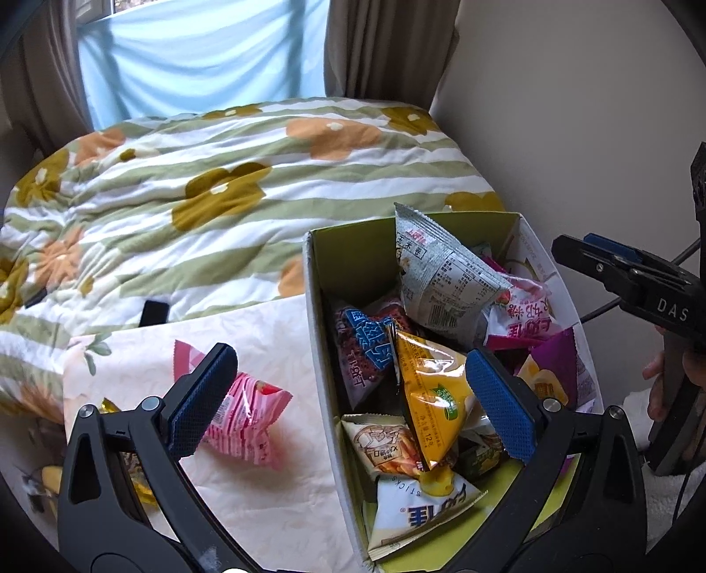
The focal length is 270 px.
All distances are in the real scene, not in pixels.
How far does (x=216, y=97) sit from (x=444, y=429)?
1.49 m

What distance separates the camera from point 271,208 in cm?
69.3

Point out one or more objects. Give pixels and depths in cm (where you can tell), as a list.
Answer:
- gold wrapper [106, 403]
- box [318, 309]
- grey packet [445, 273]: 21.4 cm
- pale cloth [265, 485]: 23.3 cm
- pink packet [246, 419]: 21.3 cm

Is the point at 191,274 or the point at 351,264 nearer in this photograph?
the point at 351,264

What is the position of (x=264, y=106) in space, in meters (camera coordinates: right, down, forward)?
(-0.396, -0.734, 1.006)

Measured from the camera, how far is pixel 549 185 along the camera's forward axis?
661 millimetres

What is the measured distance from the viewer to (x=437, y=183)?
842 mm

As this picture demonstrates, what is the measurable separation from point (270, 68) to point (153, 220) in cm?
92.3

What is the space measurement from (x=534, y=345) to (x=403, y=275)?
0.546 ft

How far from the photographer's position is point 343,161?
2.759 ft

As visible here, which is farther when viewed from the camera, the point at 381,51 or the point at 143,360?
the point at 381,51

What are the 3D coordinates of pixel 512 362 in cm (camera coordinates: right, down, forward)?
(18.5, 10.6, 26.3)

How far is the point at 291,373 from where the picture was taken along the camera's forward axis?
0.31 metres

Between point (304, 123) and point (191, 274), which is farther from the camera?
point (304, 123)

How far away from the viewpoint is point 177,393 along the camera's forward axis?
75 mm

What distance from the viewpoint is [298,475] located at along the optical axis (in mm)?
247

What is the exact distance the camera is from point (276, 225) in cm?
65.8

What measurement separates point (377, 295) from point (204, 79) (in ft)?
4.38
